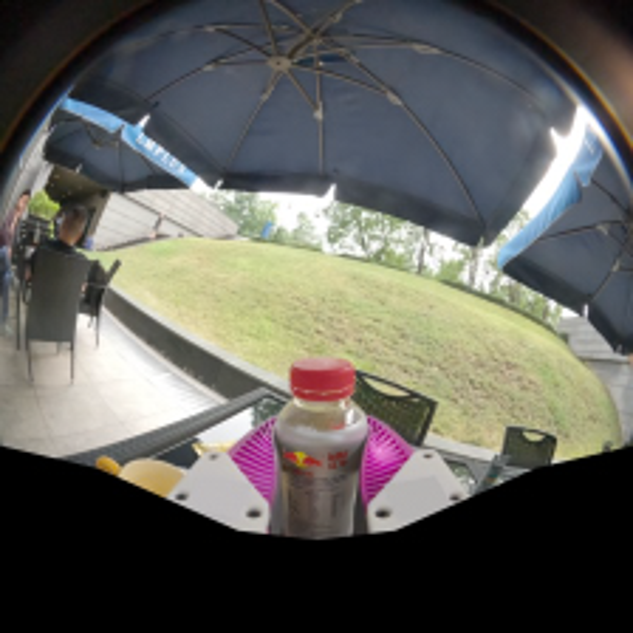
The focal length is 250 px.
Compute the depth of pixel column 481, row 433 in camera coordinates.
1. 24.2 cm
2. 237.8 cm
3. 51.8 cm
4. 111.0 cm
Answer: 2
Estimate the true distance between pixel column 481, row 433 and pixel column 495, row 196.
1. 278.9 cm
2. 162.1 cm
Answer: 1
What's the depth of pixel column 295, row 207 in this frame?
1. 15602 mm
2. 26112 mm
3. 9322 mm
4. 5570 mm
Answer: 4
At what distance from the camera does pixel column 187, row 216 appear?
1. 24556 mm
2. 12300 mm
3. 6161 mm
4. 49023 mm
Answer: 3
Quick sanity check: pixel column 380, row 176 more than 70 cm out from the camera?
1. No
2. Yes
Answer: 2
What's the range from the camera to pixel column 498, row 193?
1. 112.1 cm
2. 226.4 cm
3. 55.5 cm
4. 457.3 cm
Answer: 1
